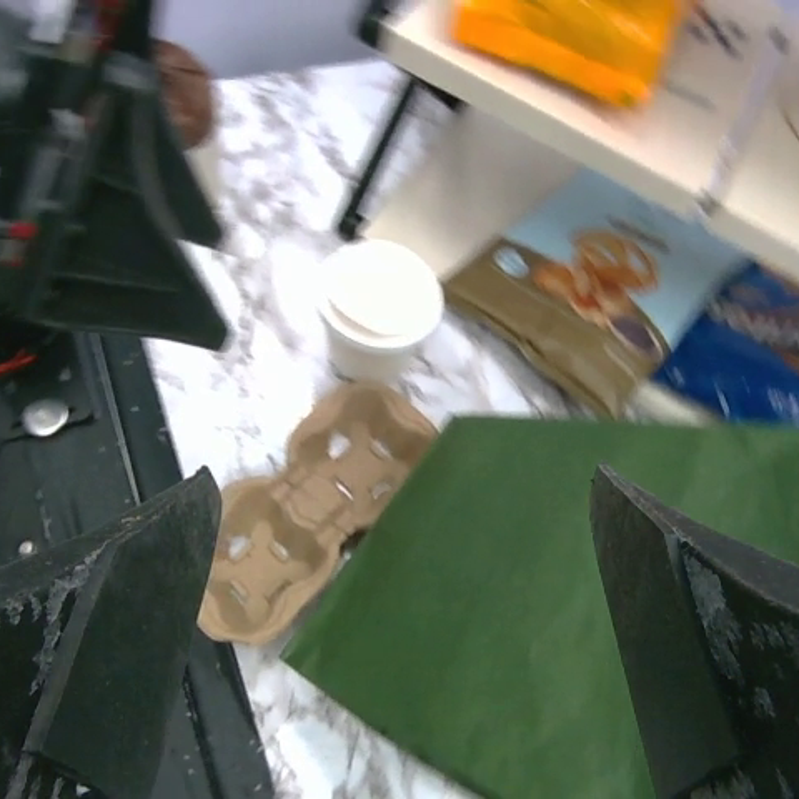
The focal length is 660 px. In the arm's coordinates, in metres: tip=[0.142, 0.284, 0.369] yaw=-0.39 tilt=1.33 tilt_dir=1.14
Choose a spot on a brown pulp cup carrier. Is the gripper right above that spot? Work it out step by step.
Brown pulp cup carrier: at (288, 523)
Going straight down, the gripper lands at: (335, 630)
Error right in the image ≈ -0.033 m
Error up in the image ≈ 0.083 m
Image right, in the arm's axes = (cos(yaw), sin(yaw)) = (cos(-0.39), sin(-0.39)) = (0.925, -0.380)
Image up, in the arm's axes = (-sin(yaw), cos(yaw)) = (0.380, 0.925)
Move = error right * image right + error up * image up = -0.033 * (0.925, -0.380) + 0.083 * (0.380, 0.925) = (0.001, 0.089) m
New position = tip + move = (0.142, 0.284) + (0.001, 0.089) = (0.143, 0.373) m
Distance to move = sqrt(0.001^2 + 0.089^2) = 0.089 m
Lined up (within 0.02 m)? 0.089 >= 0.02, so no
